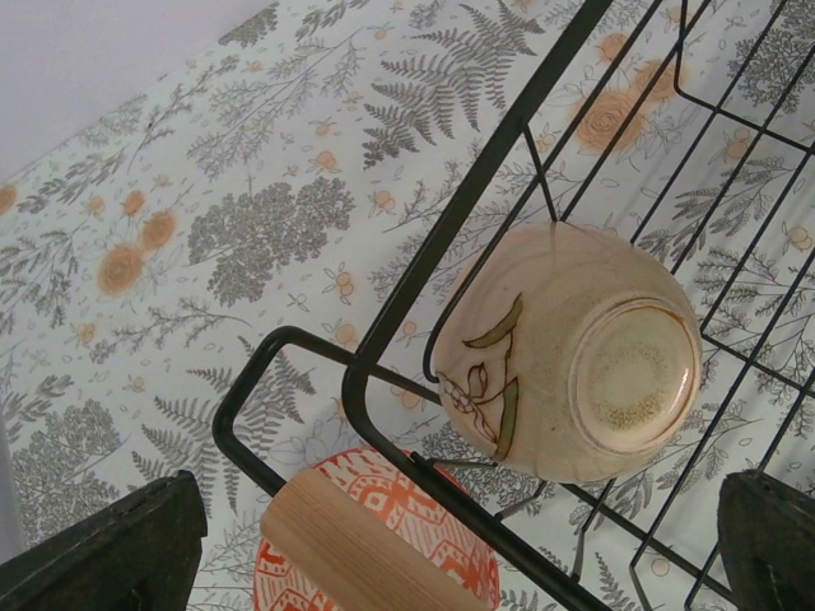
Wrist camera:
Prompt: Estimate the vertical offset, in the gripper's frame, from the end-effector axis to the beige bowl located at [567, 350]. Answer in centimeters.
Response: Down: 2.5 cm.

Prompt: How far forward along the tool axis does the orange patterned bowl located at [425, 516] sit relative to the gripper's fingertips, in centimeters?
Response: 14.4 cm.

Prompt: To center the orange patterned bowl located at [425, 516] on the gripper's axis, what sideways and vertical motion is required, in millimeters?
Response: Left: 15 mm, down: 153 mm.

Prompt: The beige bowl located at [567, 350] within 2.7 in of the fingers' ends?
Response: No.

